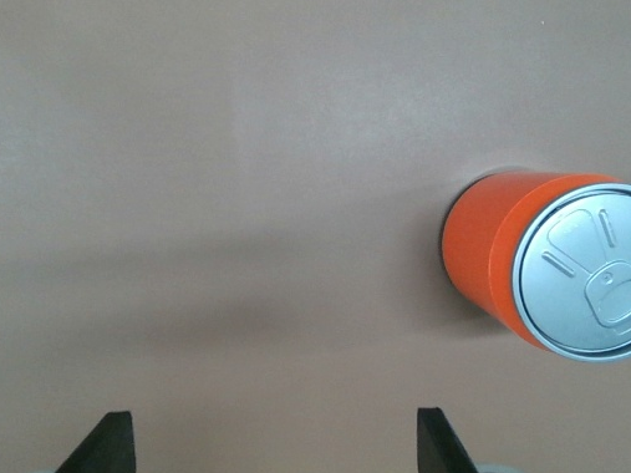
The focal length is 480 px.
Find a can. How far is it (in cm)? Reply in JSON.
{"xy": [580, 258], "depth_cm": 43.3}
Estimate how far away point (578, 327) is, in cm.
44.3
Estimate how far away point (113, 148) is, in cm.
61.3
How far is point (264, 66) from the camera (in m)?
0.60
